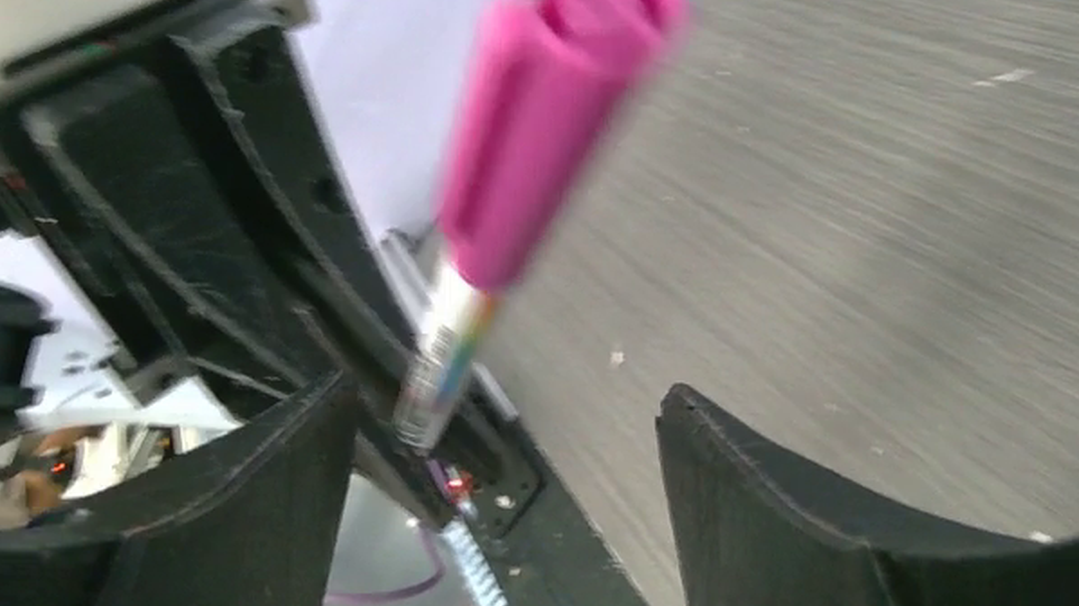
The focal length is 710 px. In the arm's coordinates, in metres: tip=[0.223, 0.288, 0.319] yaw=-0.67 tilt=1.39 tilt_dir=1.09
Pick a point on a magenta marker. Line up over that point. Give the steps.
Magenta marker: pixel (571, 47)
Going straight down, the gripper lands at: (505, 389)
Offset right in the picture: about 0.074 m
Offset up in the picture: about 0.001 m
Picture right, in the arm's axes = (cos(yaw), sin(yaw)) = (cos(-0.67), sin(-0.67)) = (0.784, -0.621)
Picture up, in the arm's axes = (-sin(yaw), cos(yaw)) = (0.621, 0.784)
Move = offset right * picture right + offset up * picture up = 0.074 * (0.784, -0.621) + 0.001 * (0.621, 0.784) = (0.059, -0.045) m
Target = tip + move = (0.223, 0.288) + (0.059, -0.045) = (0.282, 0.243) m
Length of the move = sqrt(0.059^2 + (-0.045)^2) = 0.074 m
Lined up before moving (within 0.02 m)? 0.074 >= 0.02, so no
